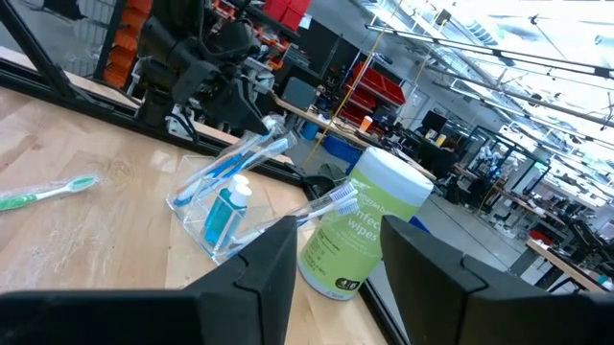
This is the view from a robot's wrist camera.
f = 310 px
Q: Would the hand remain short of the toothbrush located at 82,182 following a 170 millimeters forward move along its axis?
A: Yes
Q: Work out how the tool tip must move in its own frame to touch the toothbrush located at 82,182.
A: It's 290 millimeters left, 87 millimeters down and 253 millimeters forward.
